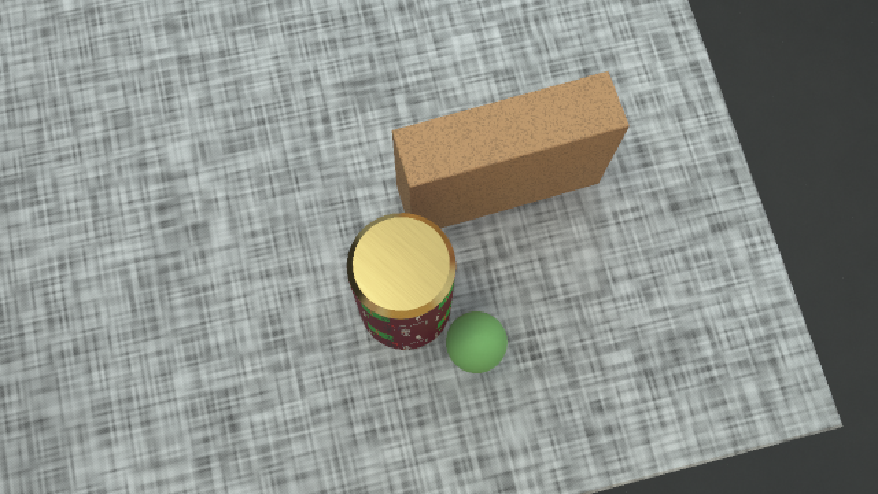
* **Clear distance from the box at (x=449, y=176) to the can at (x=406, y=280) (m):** 0.019
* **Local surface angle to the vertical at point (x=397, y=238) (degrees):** 90
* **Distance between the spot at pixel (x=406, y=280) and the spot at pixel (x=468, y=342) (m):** 0.093
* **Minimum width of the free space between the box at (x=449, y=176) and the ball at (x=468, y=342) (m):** 0.071
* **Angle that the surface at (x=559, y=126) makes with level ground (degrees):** 0
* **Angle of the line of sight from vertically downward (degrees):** 16
